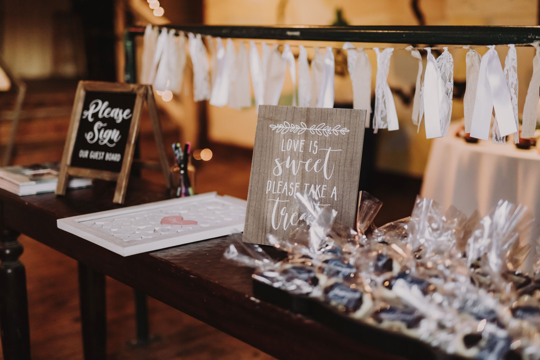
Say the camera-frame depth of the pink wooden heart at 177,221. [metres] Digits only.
1.680
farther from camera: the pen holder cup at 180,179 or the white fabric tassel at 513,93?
pen holder cup
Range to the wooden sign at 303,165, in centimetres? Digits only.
151.0
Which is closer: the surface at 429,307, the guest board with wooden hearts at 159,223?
surface at 429,307
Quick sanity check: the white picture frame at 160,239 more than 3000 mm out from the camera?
no
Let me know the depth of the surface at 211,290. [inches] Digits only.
54.4
